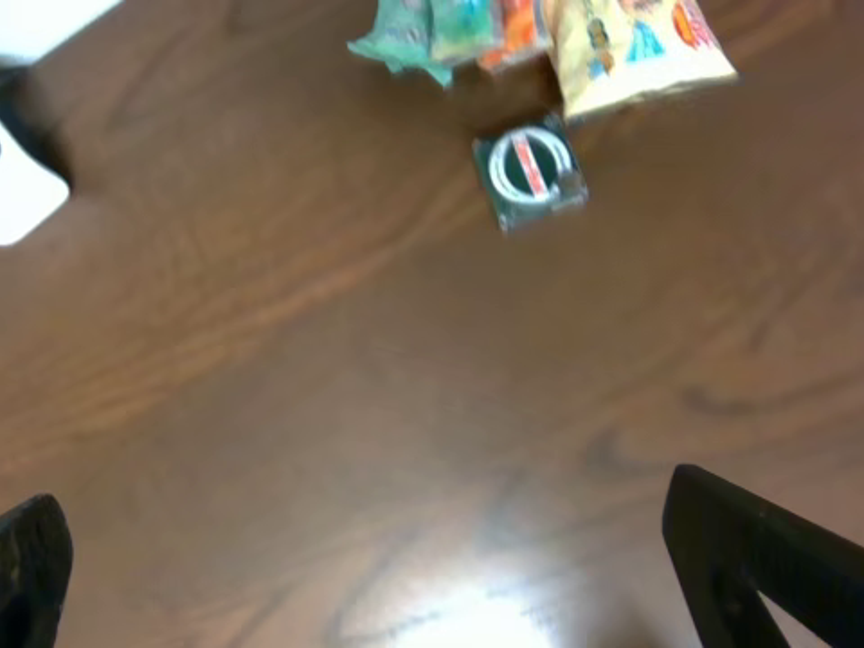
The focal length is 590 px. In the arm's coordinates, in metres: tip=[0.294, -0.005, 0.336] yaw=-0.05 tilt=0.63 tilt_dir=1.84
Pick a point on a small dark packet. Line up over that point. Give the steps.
Small dark packet: at (531, 177)
Going straight down, the gripper lands at: (461, 445)
Error right in the image ≈ 0.057 m
Error up in the image ≈ 0.189 m
Image right, in the arm's axes = (cos(yaw), sin(yaw)) = (cos(-0.05), sin(-0.05)) = (0.999, -0.050)
Image up, in the arm's axes = (-sin(yaw), cos(yaw)) = (0.050, 0.999)
Move = error right · image right + error up · image up = 0.057 · (0.999, -0.050) + 0.189 · (0.050, 0.999) = (0.066, 0.186) m
New position = tip + move = (0.294, -0.005) + (0.066, 0.186) = (0.360, 0.181) m
Distance to move = √(0.066² + 0.186²) = 0.197 m
Lined up before moving (within 0.02 m)? 0.197 ≥ 0.02, so no
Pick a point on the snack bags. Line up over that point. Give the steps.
Snack bags: at (618, 44)
Going straight down, the gripper lands at: (461, 445)
Error right in the image ≈ 0.114 m
Error up in the image ≈ 0.263 m
Image right, in the arm's axes = (cos(yaw), sin(yaw)) = (cos(-0.05), sin(-0.05)) = (0.999, -0.050)
Image up, in the arm's axes = (-sin(yaw), cos(yaw)) = (0.050, 0.999)
Move = error right · image right + error up · image up = 0.114 · (0.999, -0.050) + 0.263 · (0.050, 0.999) = (0.127, 0.257) m
New position = tip + move = (0.294, -0.005) + (0.127, 0.257) = (0.421, 0.252) m
Distance to move = √(0.127² + 0.257²) = 0.287 m
Lined up before moving (within 0.02 m)? 0.287 ≥ 0.02, so no
